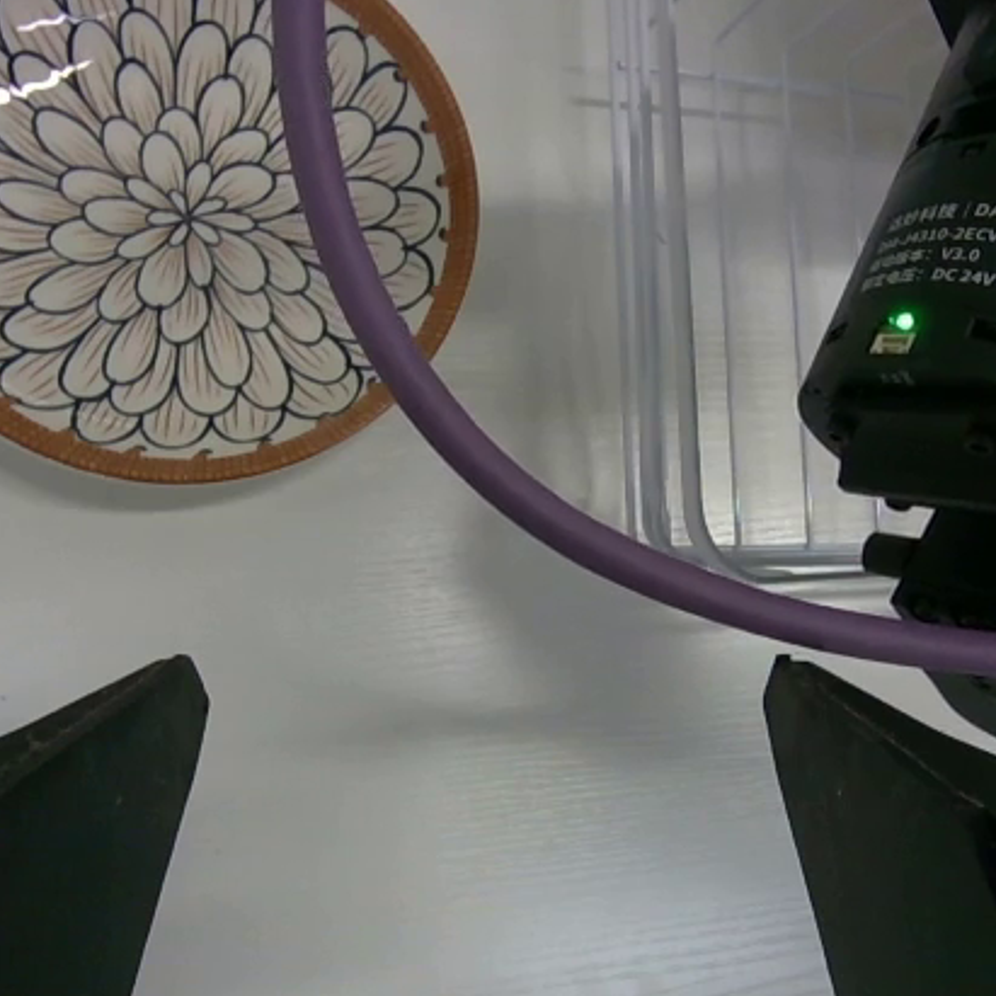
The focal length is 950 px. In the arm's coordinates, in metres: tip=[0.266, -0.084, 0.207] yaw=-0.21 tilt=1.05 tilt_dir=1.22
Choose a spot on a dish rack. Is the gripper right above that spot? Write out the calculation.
Dish rack: at (769, 95)
Where the gripper would land: (371, 699)
Error right in the picture ≈ 0.166 m
Error up in the picture ≈ 0.258 m
Picture right, in the arm's axes = (cos(yaw), sin(yaw)) = (cos(-0.21), sin(-0.21)) = (0.978, -0.208)
Picture up, in the arm's axes = (-sin(yaw), cos(yaw)) = (0.208, 0.978)
Move = error right * picture right + error up * picture up = 0.166 * (0.978, -0.208) + 0.258 * (0.208, 0.978) = (0.216, 0.218) m
Goal = tip + move = (0.266, -0.084) + (0.216, 0.218) = (0.482, 0.134) m
Length of the move = sqrt(0.216^2 + 0.218^2) = 0.307 m
Lined up (within 0.02 m)? 0.307 >= 0.02, so no
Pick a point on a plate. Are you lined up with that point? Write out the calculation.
Plate: at (73, 229)
Where the gripper would land: (371, 699)
Error right in the picture ≈ -0.107 m
Error up in the picture ≈ 0.163 m
Picture right, in the arm's axes = (cos(yaw), sin(yaw)) = (cos(-0.21), sin(-0.21)) = (0.978, -0.208)
Picture up, in the arm's axes = (-sin(yaw), cos(yaw)) = (0.208, 0.978)
Move = error right * picture right + error up * picture up = -0.107 * (0.978, -0.208) + 0.163 * (0.208, 0.978) = (-0.071, 0.182) m
Goal = tip + move = (0.266, -0.084) + (-0.071, 0.182) = (0.195, 0.098) m
Length of the move = sqrt((-0.071)^2 + 0.182^2) = 0.195 m
Lined up (within 0.02 m)? 0.195 >= 0.02, so no
